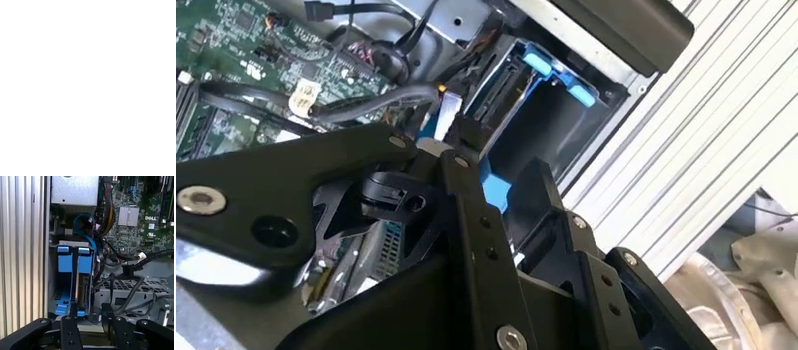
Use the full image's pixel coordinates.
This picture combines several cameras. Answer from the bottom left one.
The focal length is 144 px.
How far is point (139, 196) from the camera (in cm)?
32.2
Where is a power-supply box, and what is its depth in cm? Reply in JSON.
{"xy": [73, 190], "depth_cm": 19.1}
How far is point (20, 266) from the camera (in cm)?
38.5
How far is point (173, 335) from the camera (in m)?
0.09
